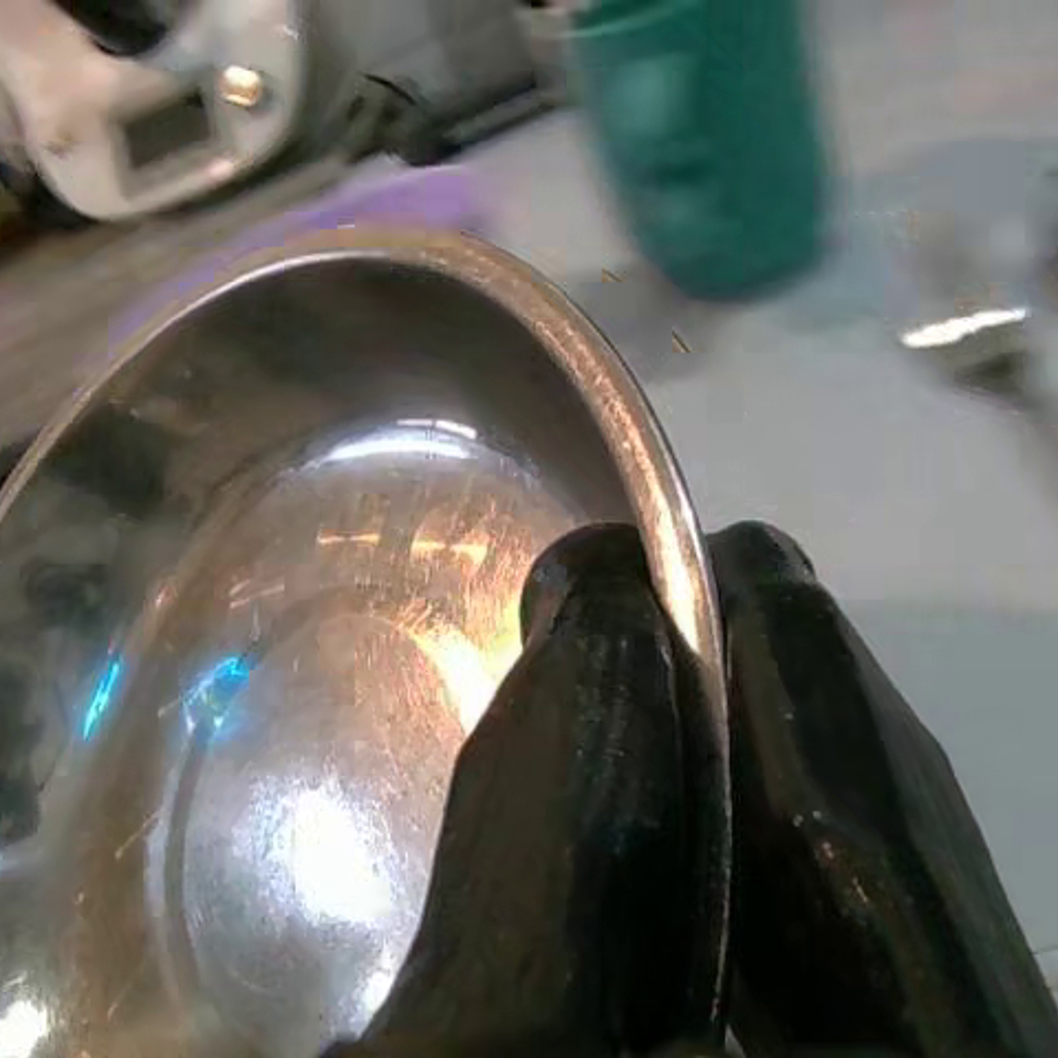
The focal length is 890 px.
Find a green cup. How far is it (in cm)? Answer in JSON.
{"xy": [699, 133], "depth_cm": 23.4}
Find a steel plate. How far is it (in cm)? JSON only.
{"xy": [314, 728], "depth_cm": 14.8}
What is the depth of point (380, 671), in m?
0.144
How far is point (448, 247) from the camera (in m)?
0.111
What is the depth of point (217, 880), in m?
0.152
